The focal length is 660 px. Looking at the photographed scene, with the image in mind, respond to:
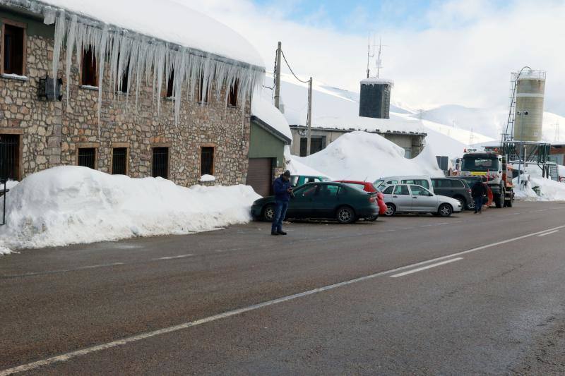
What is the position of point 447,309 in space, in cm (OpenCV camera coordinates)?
(198, 146, 789)

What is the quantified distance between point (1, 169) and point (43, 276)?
8.57 meters

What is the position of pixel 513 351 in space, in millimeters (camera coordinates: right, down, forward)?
(2147, 1521, 6086)

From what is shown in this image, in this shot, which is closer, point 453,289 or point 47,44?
point 453,289

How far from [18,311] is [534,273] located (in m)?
8.08

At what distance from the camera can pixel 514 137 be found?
2501 inches

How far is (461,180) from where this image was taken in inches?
1227

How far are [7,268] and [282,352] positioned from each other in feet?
20.6

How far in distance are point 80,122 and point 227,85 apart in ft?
25.4

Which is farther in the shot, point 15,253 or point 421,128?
point 421,128

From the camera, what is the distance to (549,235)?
18.5 meters

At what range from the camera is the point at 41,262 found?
36.7 ft

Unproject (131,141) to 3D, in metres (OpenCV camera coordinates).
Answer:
(-4.98, -1.53, 21.55)

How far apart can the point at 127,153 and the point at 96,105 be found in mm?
2034

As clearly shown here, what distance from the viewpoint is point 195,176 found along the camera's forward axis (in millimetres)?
25047

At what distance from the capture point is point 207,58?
2391cm

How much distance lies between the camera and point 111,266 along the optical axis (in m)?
10.9

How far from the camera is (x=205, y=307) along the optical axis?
759 cm

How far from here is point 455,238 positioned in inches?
676

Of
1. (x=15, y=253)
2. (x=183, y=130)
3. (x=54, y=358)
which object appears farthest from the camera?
(x=183, y=130)

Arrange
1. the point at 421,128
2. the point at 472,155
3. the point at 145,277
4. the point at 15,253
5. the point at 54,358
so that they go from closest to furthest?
the point at 54,358 → the point at 145,277 → the point at 15,253 → the point at 472,155 → the point at 421,128

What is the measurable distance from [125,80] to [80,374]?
17.4 meters

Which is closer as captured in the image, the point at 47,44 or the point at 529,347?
the point at 529,347
